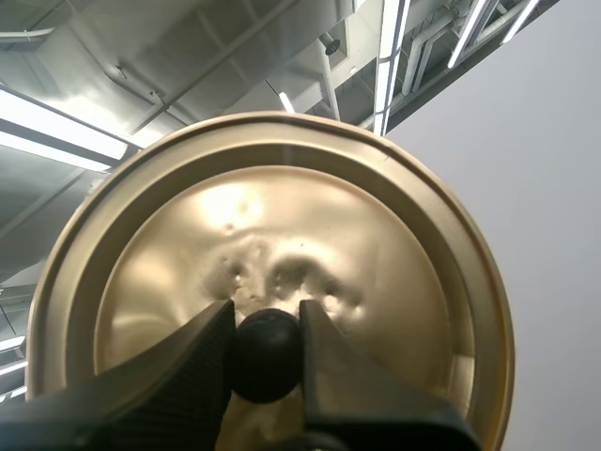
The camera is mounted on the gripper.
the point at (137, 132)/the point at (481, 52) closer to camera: the point at (137, 132)
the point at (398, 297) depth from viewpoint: 0.5 ft
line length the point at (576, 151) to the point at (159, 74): 6.6 ft
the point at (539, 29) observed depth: 1.8 ft
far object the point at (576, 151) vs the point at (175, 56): the point at (175, 56)
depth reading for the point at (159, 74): 6.5 ft
